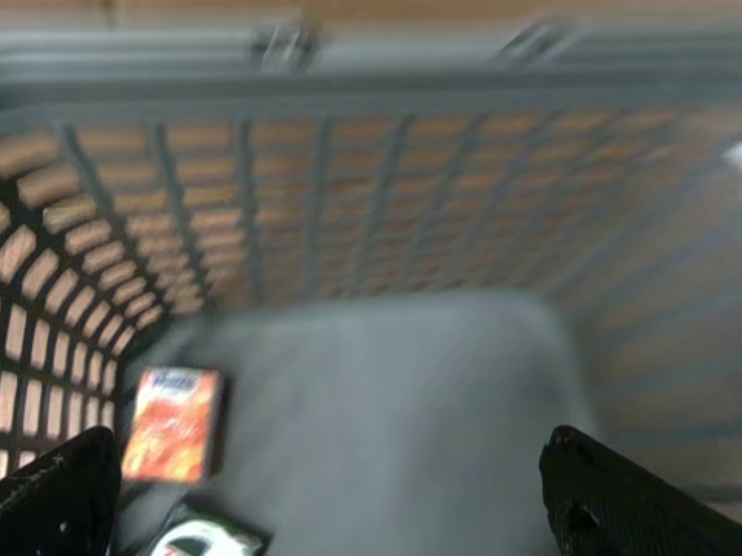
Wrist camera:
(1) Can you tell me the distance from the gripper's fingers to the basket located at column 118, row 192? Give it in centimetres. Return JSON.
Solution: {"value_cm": 18.9}
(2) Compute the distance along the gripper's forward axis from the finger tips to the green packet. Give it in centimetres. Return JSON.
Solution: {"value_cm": 14.5}
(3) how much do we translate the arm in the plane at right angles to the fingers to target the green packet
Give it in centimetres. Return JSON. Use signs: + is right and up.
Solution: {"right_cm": -7.9, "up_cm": -21.6}
